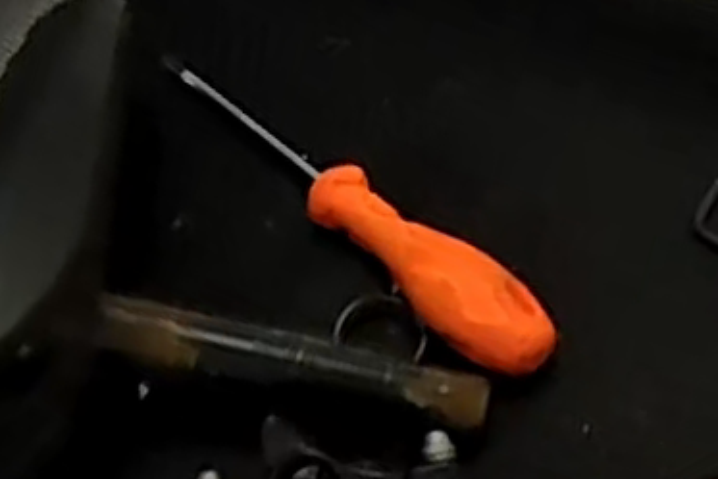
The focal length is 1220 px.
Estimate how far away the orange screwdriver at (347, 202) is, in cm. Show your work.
Edge pixels: (165, 63), (549, 359)
Physical span parallel to the image plane: about 17.4 cm
Apparent span = sqrt((549 - 165)^2 + (359 - 63)^2) = 485 px
Depth = focal length * physical span / apparent span = 1220 * 17.4 / 485 = 43.8 cm
